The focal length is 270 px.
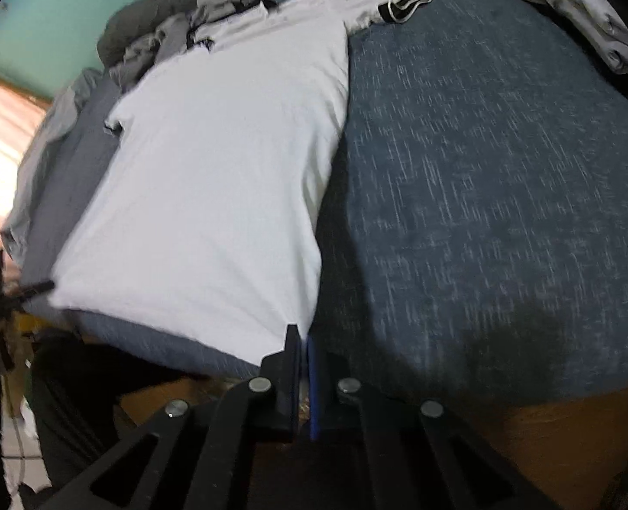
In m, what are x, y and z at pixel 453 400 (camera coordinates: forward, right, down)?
(0.132, 0.089, 0.090)

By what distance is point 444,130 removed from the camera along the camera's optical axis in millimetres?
179

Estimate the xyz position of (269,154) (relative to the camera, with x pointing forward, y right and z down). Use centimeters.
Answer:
(22.9, -4.0, -9.2)

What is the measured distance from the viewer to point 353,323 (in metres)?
0.169

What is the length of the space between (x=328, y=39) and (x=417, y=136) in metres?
0.210

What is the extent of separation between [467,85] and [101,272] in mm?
474

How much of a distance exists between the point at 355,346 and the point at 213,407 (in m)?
0.110

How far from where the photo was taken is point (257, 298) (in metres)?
0.184

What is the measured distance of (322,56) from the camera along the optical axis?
256 millimetres

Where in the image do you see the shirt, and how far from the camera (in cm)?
[224,162], 25.0 cm

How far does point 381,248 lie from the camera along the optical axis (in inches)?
6.92

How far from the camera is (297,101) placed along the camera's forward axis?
9.51 inches

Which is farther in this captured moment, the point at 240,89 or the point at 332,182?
the point at 240,89

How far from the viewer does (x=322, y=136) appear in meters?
0.212

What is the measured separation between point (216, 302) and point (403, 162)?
0.181m

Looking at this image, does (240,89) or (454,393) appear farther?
(240,89)

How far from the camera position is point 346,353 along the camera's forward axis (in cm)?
16.5

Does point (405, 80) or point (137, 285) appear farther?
point (137, 285)
